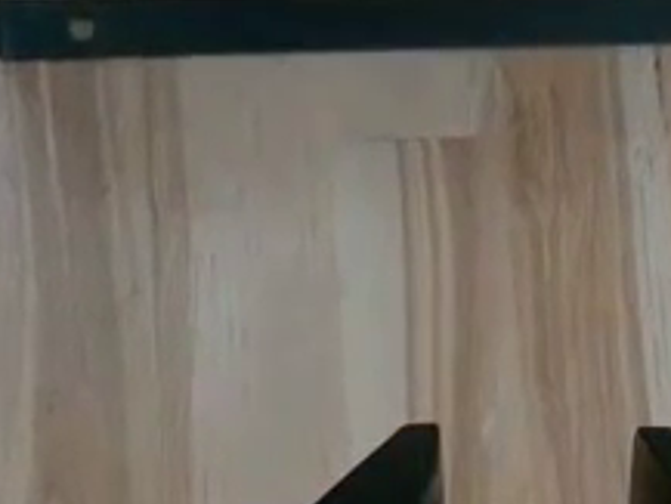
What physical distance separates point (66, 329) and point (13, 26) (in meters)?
0.075

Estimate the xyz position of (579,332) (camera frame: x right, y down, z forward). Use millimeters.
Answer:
(62, 20, 250)

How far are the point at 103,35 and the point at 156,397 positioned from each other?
9.0cm

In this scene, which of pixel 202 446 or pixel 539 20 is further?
pixel 539 20

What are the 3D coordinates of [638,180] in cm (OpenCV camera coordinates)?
(8.0, -1.9, 25.6)

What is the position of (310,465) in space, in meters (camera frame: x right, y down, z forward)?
(-0.005, 0.051, 0.241)

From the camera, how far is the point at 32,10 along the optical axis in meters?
0.256

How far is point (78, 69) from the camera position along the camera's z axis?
25.5cm

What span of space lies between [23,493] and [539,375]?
0.125 meters

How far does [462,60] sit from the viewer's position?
0.852 ft

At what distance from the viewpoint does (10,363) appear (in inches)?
9.55

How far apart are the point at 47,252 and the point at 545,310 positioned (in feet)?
0.399

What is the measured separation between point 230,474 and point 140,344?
0.037 meters

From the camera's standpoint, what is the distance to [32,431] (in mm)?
240

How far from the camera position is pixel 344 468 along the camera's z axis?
0.242 meters

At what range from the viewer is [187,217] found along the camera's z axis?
9.84 inches

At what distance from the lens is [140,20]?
25.8 centimetres

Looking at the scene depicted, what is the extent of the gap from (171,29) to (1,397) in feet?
0.320

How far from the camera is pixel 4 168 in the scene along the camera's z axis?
250mm
